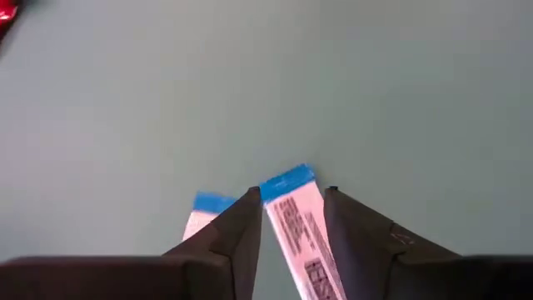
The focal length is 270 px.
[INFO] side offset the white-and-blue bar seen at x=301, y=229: 6mm to the right
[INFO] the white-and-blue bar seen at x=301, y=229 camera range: 134mm
